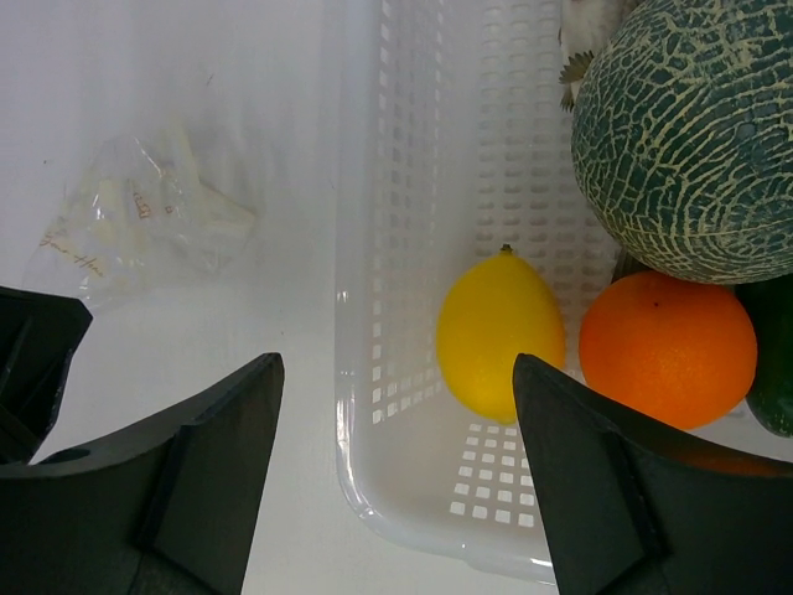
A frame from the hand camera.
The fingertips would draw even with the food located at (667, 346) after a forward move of 3.7 cm.
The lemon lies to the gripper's right.
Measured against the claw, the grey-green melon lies right.
